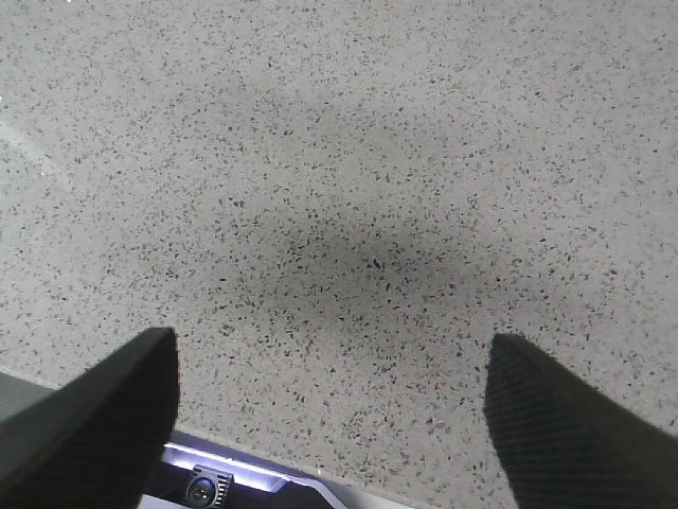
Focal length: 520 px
What's the depth to point (431, 122)?
11.7 inches.

Compute the depth of point (239, 383) in camera coordinates.
10.0 inches.

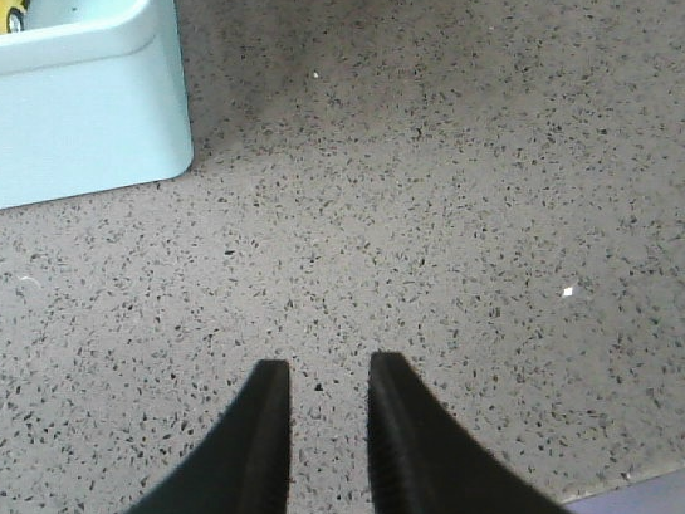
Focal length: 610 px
What's the depth to point (267, 378)?
4.0 inches.

Compute the depth of point (435, 267) in camera coordinates.
10.6 inches.

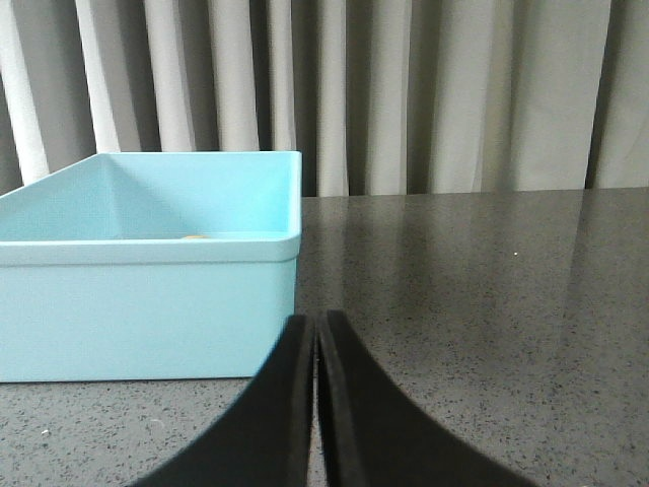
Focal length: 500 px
What's the depth to point (74, 268)?
11.6 inches.

Compute the depth of point (81, 402) in camera coordinates.
12.2 inches.

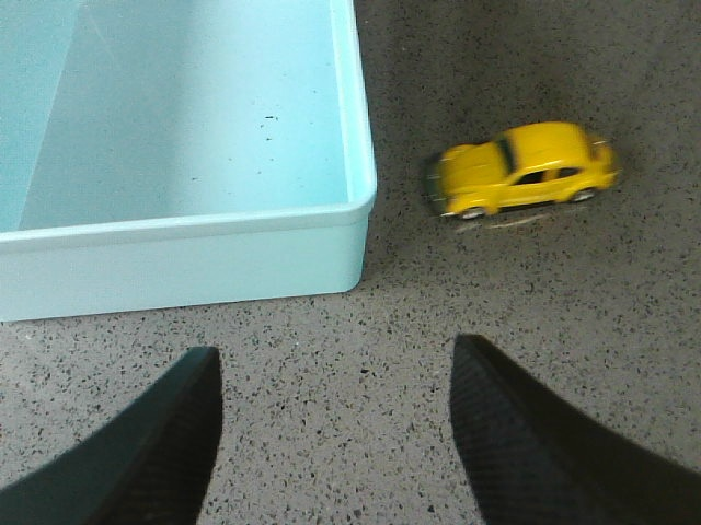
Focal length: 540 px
What's the depth to point (325, 500)?
10.3 inches.

Compute the depth of point (535, 296) in camera coordinates.
12.2 inches.

